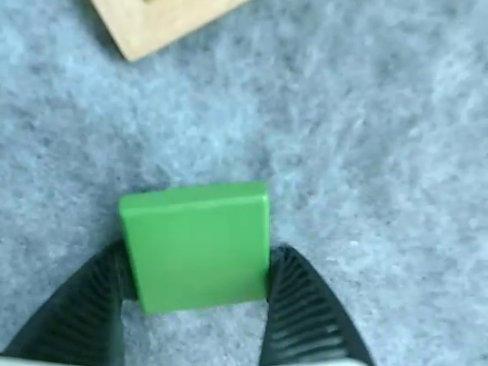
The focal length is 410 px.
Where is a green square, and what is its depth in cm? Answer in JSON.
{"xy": [198, 240], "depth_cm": 10.3}
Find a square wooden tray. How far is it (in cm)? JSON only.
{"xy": [144, 25], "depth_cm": 9.4}
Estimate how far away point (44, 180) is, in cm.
11.6
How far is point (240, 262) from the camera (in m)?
0.107
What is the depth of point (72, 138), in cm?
11.1
